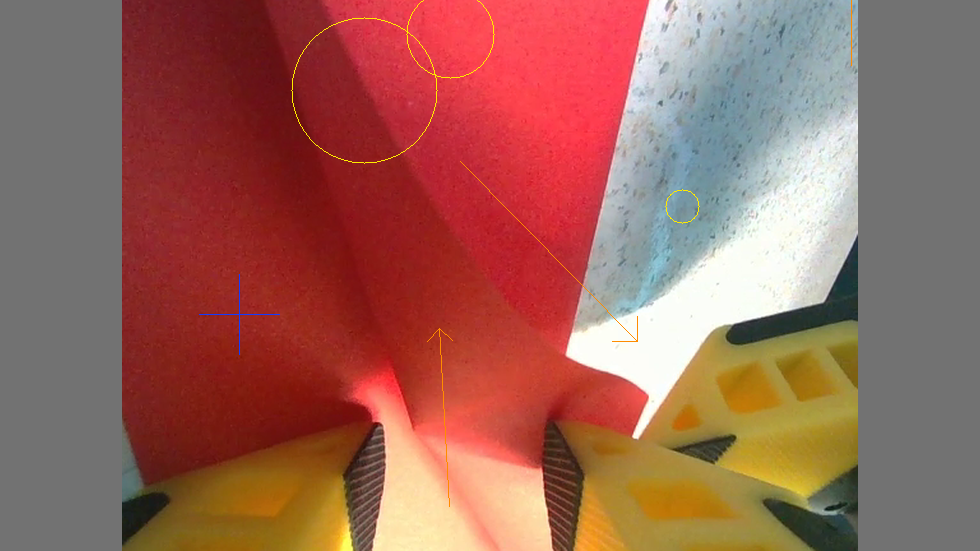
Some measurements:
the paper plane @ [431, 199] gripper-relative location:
1 centimetre to the left, 5 centimetres up and 1 centimetre forward
